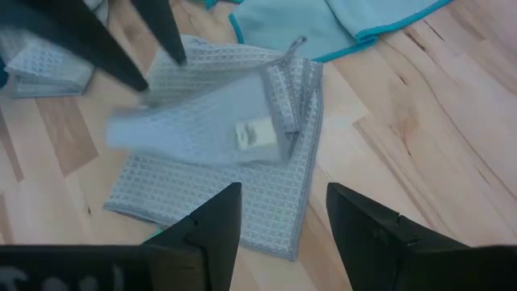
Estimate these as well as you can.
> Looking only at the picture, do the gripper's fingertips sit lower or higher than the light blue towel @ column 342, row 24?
lower
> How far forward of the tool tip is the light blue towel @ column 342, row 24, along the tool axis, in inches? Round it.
8
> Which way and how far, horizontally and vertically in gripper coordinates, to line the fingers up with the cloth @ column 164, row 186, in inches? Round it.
4 to the left; 3 down
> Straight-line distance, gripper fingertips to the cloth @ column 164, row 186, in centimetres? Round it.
19
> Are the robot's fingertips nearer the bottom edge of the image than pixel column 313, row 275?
no
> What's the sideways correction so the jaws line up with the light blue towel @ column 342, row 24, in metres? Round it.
0.08 to the right
